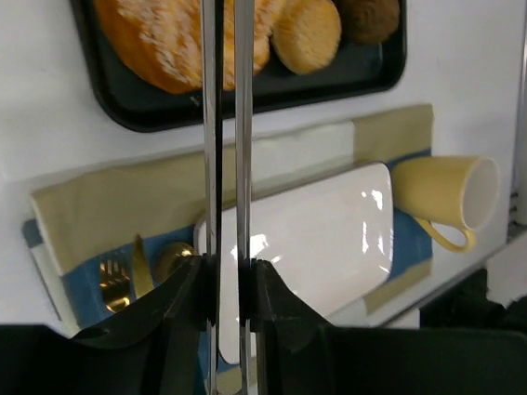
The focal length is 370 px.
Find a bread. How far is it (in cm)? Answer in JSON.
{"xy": [307, 32], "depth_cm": 30.7}
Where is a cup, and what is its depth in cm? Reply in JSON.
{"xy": [451, 190], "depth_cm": 37.7}
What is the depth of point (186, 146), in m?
0.306
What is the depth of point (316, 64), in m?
0.324
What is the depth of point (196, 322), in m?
0.133
